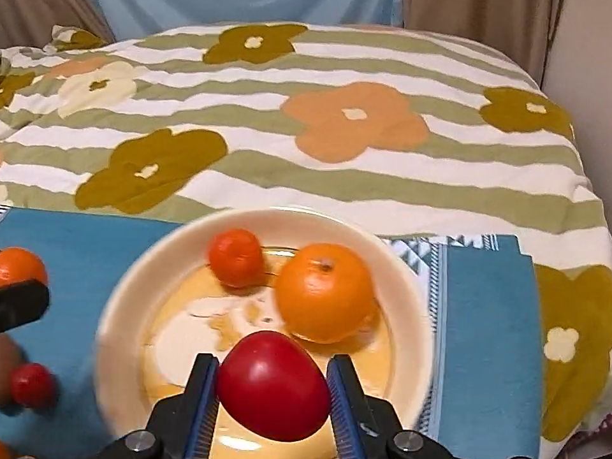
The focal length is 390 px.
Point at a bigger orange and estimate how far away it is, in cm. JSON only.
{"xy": [324, 285], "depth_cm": 21.0}
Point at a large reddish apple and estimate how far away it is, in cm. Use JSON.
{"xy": [271, 386], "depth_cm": 10.3}
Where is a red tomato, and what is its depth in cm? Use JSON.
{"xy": [34, 389], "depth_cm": 22.0}
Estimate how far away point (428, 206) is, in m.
0.548
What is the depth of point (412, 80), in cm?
75.9
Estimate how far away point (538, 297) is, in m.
0.232
